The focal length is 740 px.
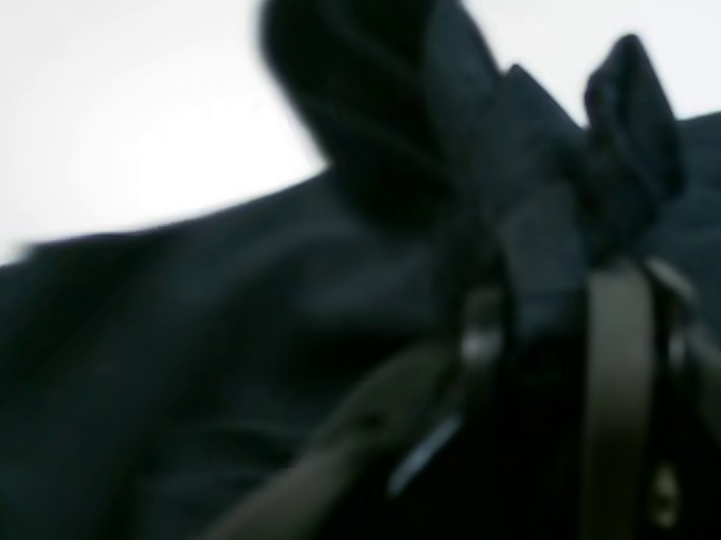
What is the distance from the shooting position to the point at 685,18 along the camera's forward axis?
0.22 meters

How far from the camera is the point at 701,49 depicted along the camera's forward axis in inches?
8.56

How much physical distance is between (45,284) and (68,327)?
15 mm

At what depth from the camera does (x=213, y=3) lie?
0.25 metres

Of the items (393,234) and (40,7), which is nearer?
(393,234)

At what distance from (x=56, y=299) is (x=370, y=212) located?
8.2 centimetres

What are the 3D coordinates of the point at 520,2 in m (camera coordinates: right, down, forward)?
(0.050, -0.082, 0.232)

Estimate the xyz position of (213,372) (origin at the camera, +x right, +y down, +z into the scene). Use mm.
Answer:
(-34, 26, 195)

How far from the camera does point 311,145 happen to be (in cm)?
21.7

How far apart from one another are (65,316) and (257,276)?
4.9 cm

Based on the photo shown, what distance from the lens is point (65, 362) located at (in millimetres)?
206

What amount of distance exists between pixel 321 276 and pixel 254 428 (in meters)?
0.04

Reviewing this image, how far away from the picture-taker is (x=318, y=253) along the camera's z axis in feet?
0.65

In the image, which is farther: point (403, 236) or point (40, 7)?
point (40, 7)

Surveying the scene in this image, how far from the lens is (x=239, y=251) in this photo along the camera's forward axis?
0.680 feet

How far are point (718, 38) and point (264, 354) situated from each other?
164 millimetres

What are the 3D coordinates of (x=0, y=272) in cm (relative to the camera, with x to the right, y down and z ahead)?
(-9.0, 0.2, 22.5)

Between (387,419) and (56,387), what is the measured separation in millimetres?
139

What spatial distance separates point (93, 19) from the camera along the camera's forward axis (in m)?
0.25

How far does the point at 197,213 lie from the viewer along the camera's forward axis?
0.725 ft
